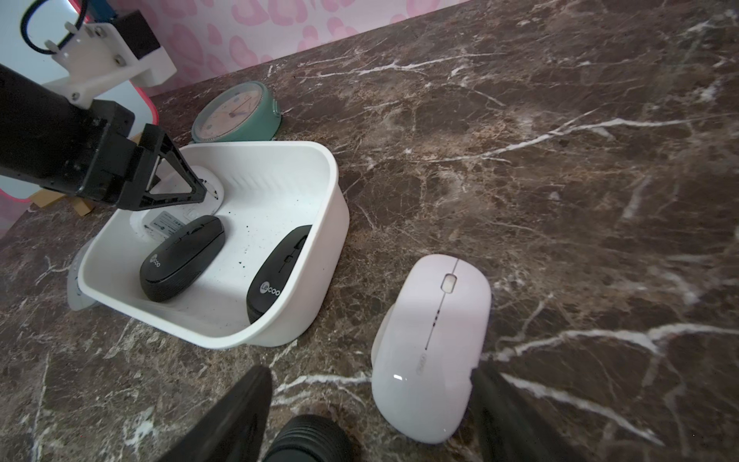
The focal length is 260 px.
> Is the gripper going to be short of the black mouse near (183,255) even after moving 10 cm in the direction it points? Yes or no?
Yes
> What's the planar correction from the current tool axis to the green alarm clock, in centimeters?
The move is 17.5 cm left and 6.1 cm up.
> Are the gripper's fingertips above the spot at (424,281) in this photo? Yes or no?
No.
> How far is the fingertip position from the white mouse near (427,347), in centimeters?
Close to 6.9 cm.
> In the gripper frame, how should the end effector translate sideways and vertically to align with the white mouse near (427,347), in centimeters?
To line the gripper up with the white mouse near (427,347) in its own frame, it should move 3.5 cm right and 3.8 cm down.
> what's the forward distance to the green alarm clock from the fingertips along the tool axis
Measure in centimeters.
About 32.4 cm along the axis.
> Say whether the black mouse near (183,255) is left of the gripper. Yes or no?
Yes
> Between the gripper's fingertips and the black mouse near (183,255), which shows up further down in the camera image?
In the camera image, the gripper's fingertips appear further down.
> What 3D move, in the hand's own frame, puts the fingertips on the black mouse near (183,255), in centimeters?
In the end effector's frame, the offset from the fingertips to the black mouse near (183,255) is 18.8 cm left, 5.0 cm down and 16.1 cm forward.
